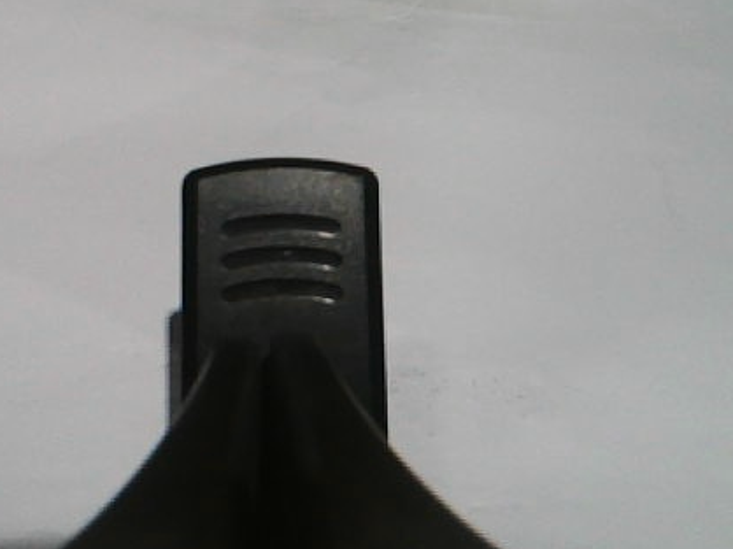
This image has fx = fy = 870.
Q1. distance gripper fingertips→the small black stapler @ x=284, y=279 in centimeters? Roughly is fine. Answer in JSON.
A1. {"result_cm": 2}

